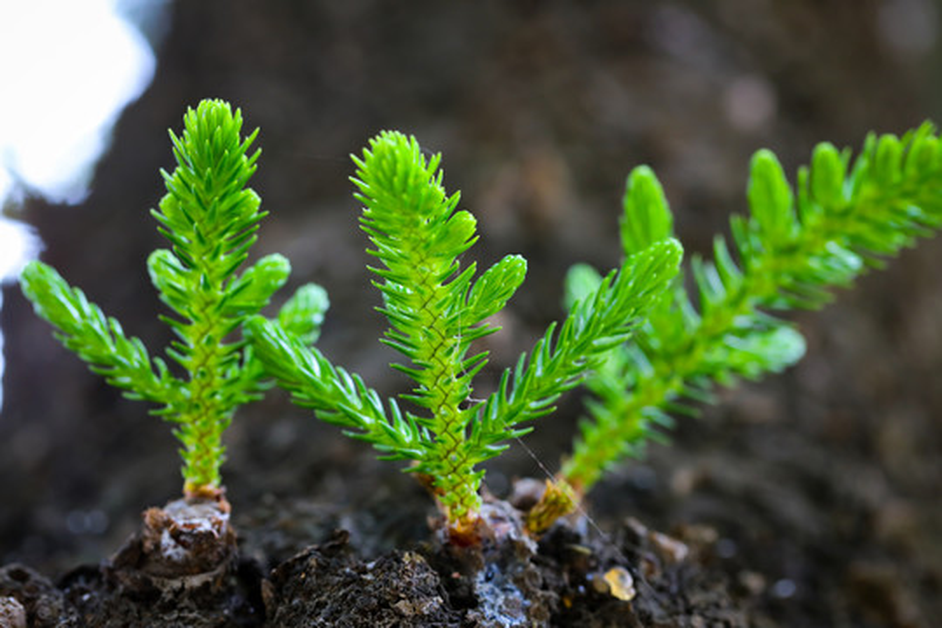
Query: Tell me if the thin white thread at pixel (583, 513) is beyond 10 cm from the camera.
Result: yes
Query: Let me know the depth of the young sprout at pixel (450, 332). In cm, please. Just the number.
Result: 14.0
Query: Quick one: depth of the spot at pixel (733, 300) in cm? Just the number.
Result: 17.8
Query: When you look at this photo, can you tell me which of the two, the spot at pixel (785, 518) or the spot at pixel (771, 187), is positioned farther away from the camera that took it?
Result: spot at pixel (785, 518)
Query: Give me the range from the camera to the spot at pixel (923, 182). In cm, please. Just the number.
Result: 16.6
